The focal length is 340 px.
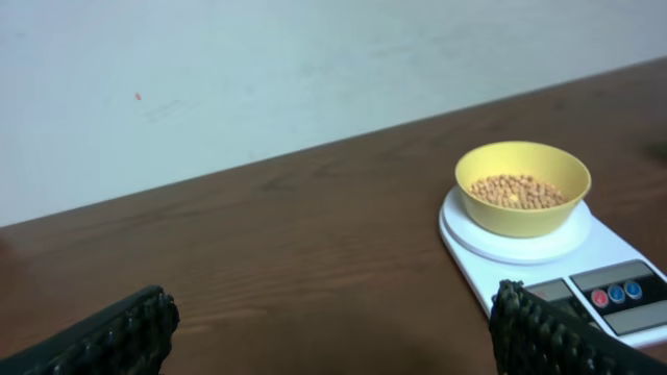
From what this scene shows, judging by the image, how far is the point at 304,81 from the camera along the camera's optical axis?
578mm

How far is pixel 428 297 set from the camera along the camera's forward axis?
33.1 cm

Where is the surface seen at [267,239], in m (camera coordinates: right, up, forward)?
(-0.090, -0.067, 0.445)

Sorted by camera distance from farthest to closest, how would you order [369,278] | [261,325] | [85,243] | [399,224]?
[85,243], [399,224], [369,278], [261,325]

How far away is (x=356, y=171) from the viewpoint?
543 millimetres

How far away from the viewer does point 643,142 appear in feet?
1.56

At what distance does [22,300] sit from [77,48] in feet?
1.17

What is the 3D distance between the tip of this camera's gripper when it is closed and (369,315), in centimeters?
25.0

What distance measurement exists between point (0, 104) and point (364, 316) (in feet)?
2.02

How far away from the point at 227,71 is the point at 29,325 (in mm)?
424

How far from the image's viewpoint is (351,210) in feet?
1.52

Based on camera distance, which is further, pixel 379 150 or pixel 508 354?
pixel 379 150

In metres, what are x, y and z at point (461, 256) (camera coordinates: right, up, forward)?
(0.125, -0.069, 0.339)

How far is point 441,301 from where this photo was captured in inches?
12.77

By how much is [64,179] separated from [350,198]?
50.3cm

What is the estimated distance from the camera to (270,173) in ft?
1.94

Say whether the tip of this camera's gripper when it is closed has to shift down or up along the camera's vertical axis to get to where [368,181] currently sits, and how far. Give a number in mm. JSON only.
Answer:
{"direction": "up", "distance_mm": 43}

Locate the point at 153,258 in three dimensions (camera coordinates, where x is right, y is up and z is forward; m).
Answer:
(-0.246, -0.095, 0.454)

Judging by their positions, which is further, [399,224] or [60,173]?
[60,173]

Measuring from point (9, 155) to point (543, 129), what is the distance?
34.25 inches

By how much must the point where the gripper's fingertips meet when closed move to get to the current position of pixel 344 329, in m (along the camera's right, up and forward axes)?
(0.009, -0.100, 0.223)

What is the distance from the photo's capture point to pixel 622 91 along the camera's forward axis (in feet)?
2.02

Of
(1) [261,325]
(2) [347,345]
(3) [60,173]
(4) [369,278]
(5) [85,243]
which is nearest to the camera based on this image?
(2) [347,345]

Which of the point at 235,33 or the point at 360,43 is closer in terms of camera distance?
the point at 235,33

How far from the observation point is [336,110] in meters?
0.62

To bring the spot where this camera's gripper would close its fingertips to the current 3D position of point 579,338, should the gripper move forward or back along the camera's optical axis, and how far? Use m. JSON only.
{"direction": "back", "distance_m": 0.029}

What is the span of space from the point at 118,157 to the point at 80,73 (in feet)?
0.47
